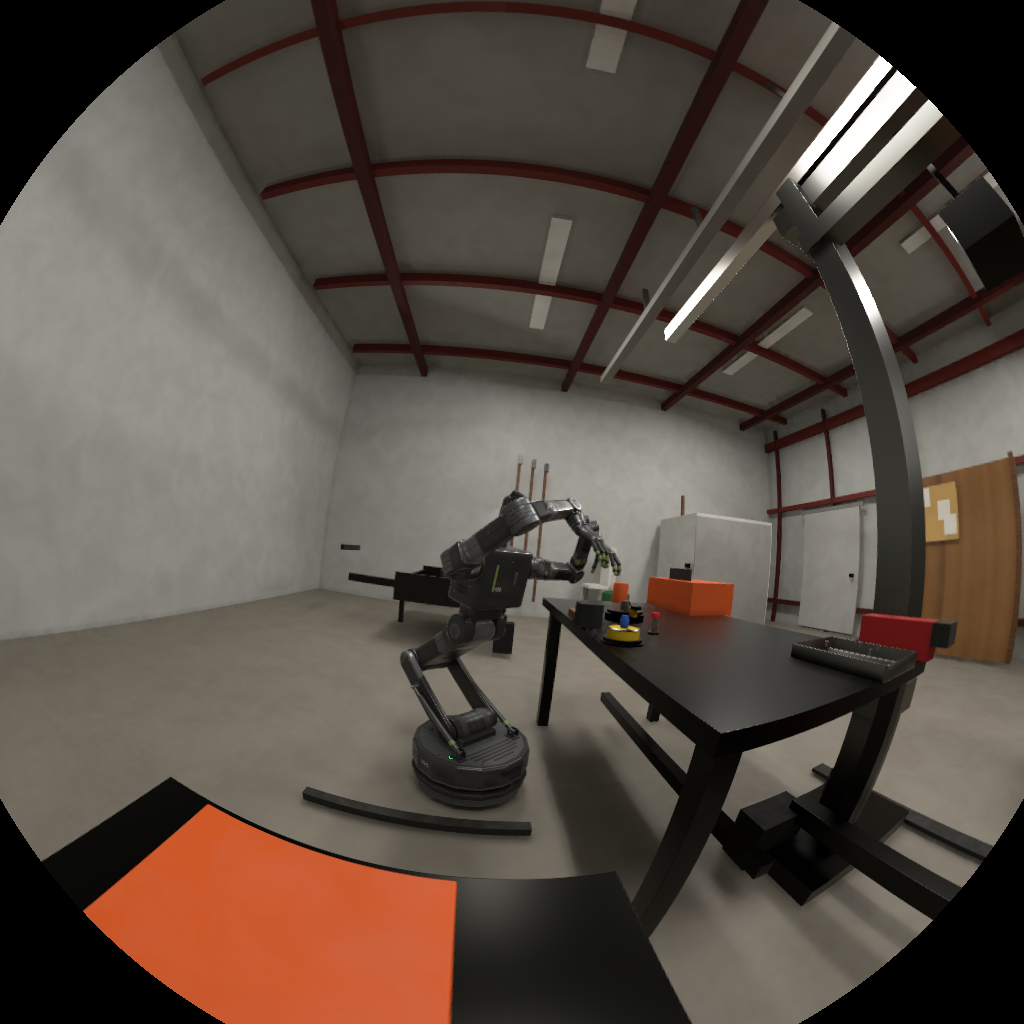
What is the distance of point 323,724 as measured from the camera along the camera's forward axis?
1.54 m

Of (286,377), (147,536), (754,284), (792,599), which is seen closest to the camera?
(147,536)

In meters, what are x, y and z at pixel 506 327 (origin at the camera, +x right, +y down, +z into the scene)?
(-0.088, -2.941, 5.117)

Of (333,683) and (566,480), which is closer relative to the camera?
(333,683)

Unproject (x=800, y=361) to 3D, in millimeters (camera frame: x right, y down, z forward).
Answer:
(4876, -2544, 4188)

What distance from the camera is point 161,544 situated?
7.111 ft

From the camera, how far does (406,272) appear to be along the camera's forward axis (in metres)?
3.86

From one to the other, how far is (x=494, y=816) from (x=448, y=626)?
0.85 m

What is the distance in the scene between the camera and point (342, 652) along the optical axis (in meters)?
2.83

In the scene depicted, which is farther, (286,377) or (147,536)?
(286,377)

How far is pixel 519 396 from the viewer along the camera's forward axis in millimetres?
6626

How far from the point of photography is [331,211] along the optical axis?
8.610 ft

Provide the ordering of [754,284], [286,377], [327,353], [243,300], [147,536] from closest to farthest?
[147,536], [243,300], [754,284], [286,377], [327,353]

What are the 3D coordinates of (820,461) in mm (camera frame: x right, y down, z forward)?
(6312, -1033, 5246)

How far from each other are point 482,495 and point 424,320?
322.2 cm

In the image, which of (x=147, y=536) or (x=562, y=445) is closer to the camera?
(x=147, y=536)

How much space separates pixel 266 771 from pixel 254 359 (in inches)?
169.18

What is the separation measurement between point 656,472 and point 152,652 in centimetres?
779.5

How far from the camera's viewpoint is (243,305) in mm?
2723

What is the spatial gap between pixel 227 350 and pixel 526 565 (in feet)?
13.04

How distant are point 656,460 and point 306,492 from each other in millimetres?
6560

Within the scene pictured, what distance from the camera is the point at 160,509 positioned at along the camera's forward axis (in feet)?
7.02

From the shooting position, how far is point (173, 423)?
2.18m
